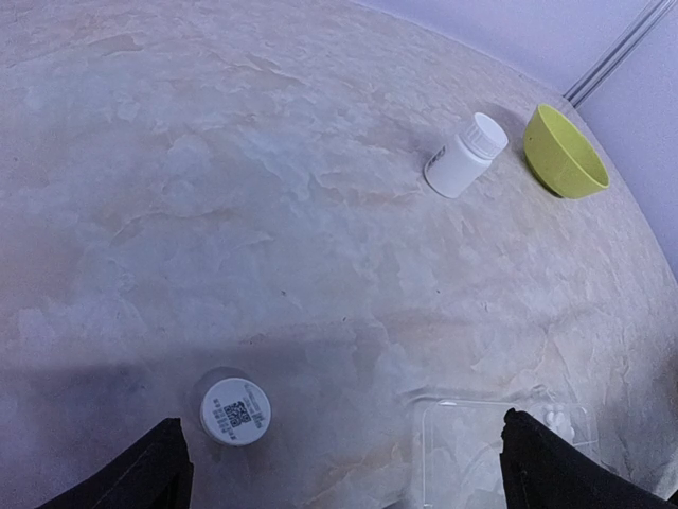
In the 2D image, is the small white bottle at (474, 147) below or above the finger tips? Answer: above
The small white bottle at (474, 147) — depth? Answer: 22.0 centimeters
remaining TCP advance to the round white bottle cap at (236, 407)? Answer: 2.5 centimeters
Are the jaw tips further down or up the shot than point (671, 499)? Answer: up
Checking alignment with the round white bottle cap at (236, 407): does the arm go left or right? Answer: left
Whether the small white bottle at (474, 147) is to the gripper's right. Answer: yes
